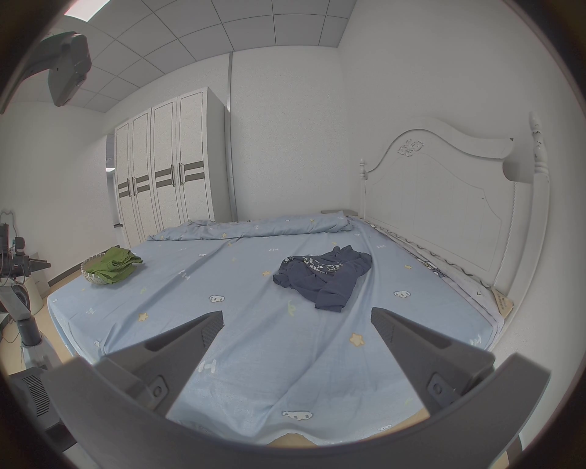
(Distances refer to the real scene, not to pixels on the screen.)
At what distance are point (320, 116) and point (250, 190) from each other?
1.32 meters

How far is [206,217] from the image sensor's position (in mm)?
1568

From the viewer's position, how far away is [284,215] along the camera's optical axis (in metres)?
2.06

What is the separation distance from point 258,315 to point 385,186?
1.15 m

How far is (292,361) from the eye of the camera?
25.2cm

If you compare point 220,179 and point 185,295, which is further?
point 220,179

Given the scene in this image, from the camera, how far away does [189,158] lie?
1379 millimetres

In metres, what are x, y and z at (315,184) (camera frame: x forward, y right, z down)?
(1.960, 0.294, -0.651)

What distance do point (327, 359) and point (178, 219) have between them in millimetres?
1946

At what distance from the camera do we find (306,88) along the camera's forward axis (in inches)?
62.90

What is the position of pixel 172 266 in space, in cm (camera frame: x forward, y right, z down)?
(64.1, -57.2, 14.6)

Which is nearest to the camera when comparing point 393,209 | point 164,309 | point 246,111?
point 164,309

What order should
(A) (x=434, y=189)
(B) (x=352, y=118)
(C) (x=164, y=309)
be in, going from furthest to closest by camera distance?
(B) (x=352, y=118)
(A) (x=434, y=189)
(C) (x=164, y=309)

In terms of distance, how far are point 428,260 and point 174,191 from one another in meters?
2.20

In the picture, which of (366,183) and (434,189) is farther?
(366,183)

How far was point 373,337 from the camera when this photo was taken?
0.933ft

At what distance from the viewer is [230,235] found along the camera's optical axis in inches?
41.49

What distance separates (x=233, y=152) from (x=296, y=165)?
82.9cm

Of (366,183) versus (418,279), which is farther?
(366,183)

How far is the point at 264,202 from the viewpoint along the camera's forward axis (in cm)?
204.0

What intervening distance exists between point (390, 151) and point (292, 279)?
3.462ft

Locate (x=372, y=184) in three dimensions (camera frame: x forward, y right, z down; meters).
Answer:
(1.229, 0.680, -0.429)

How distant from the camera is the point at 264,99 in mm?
1644
